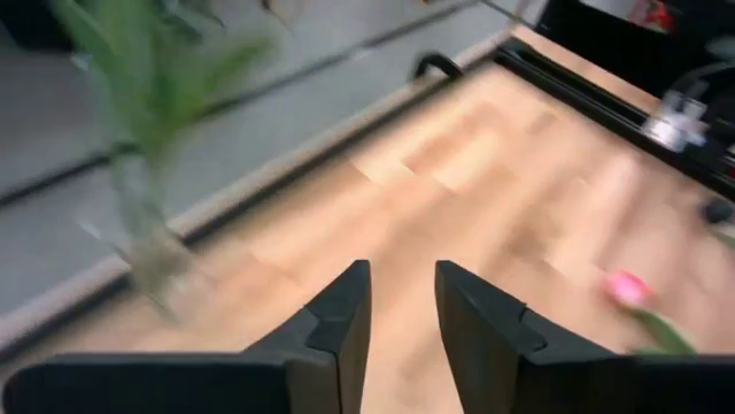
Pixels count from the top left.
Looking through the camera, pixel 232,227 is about 405 millimetres away.
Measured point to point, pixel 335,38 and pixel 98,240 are 1666 millimetres apart.
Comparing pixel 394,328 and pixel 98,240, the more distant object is pixel 98,240.
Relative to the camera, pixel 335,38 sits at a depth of 2240 millimetres.
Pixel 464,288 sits 84 millimetres from the camera.
